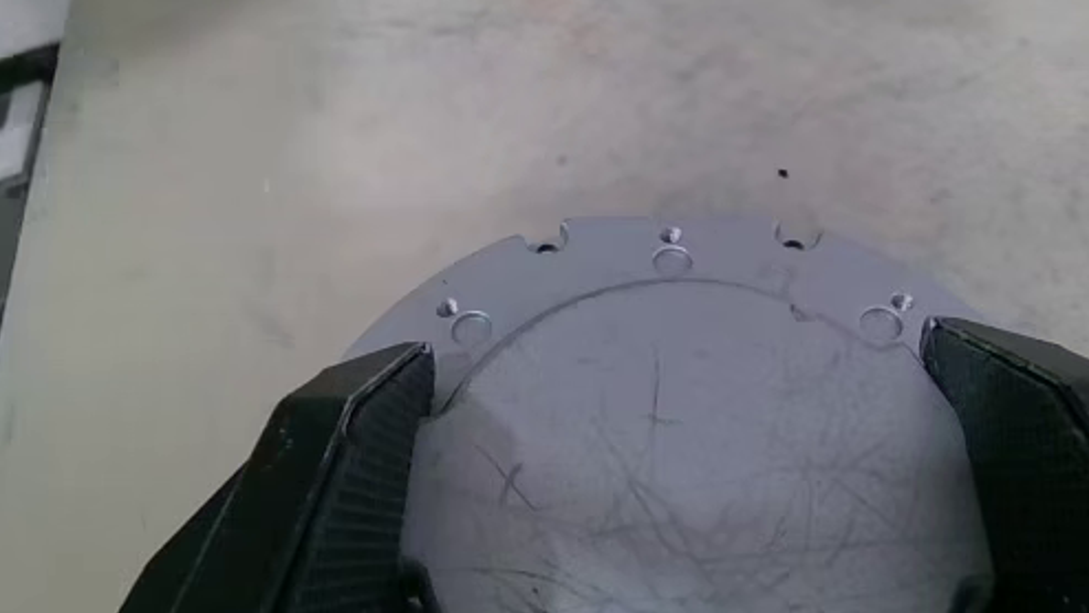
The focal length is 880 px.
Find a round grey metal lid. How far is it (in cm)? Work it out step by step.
Location: (693, 536)
Opposite edges: (404, 536), (968, 481)
Size in the image = √((968 - 404)² + (536 - 481)²) = 567 px
Actual size ≈ 5.9 cm
Distance = focal length × actual size / size in the image = 880 × 5.9 / 567 = 9.2 cm
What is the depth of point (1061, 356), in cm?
8.7
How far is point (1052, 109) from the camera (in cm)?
16.7
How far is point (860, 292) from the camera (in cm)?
11.0
